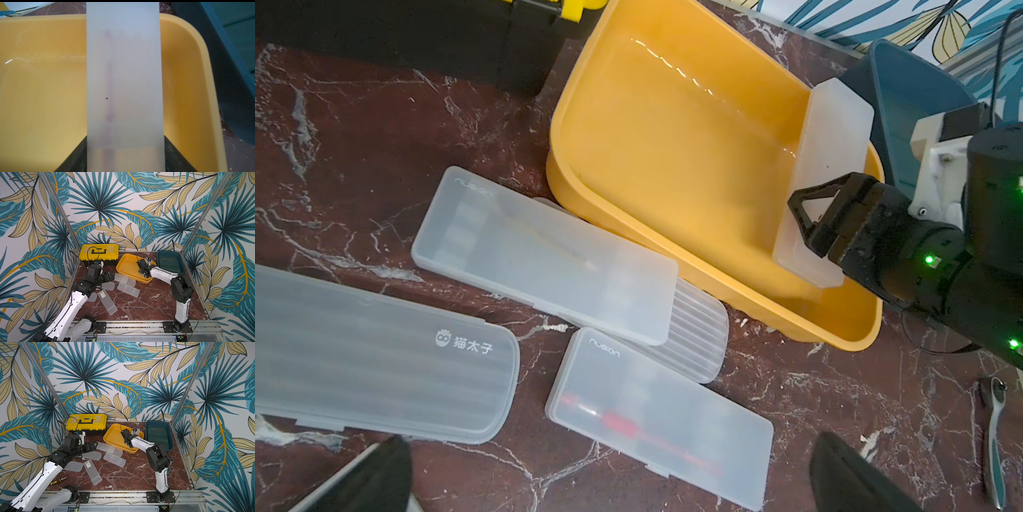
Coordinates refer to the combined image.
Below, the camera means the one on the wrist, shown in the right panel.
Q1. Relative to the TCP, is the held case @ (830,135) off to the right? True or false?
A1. True.

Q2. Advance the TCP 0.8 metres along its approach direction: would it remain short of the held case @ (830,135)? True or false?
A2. False.

